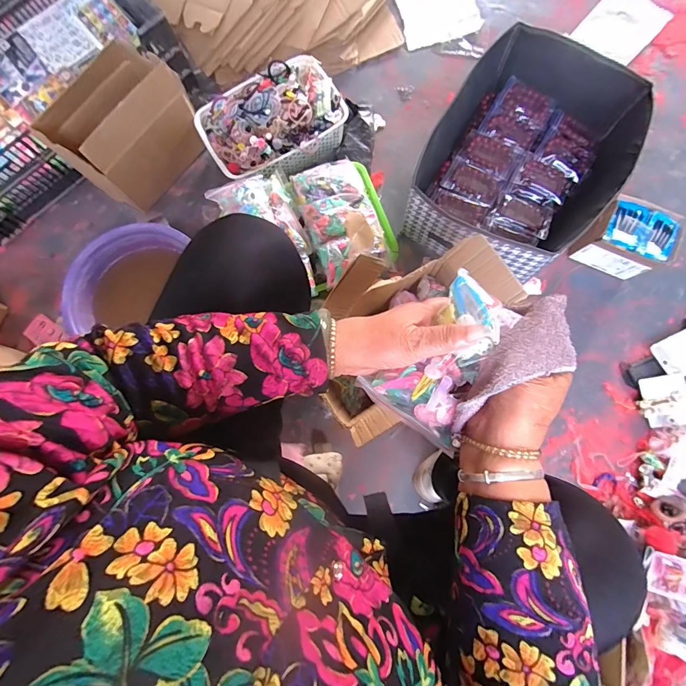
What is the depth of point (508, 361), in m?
0.28
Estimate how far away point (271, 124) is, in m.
0.75
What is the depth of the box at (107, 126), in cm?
77.0
